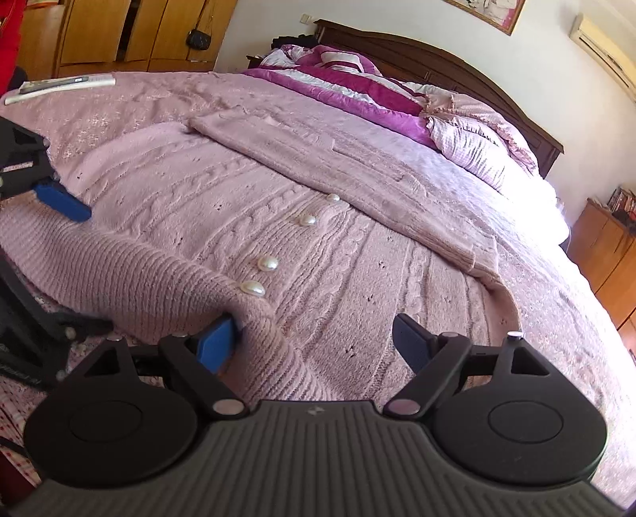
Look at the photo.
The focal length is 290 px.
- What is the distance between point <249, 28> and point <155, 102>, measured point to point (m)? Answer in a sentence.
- The segment joining point <249, 28> and point <155, 102> has a length of 2.52 m.
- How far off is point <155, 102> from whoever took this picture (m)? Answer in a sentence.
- The camera is separated from point <155, 102> by 0.43 m.
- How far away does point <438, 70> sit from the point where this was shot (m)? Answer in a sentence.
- In camera coordinates, point <438, 70> has a depth of 1.80 m.
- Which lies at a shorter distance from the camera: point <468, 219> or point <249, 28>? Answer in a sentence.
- Comparing point <468, 219> and point <249, 28>, the smaller distance from the camera belongs to point <468, 219>.
